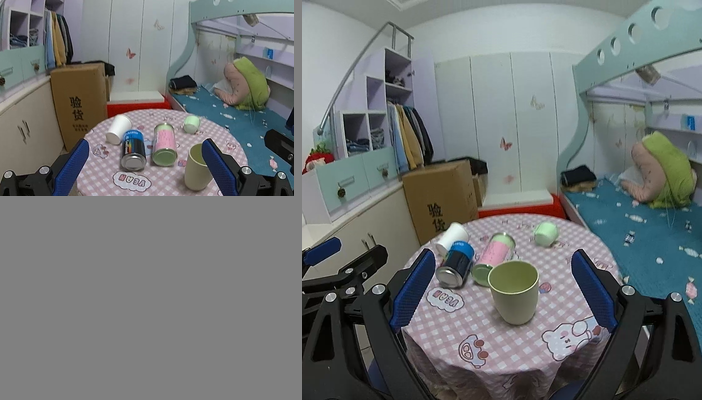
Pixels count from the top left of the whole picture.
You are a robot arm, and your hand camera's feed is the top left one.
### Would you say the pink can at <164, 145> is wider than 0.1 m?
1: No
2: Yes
1

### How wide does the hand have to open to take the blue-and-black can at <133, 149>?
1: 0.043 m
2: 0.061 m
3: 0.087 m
2

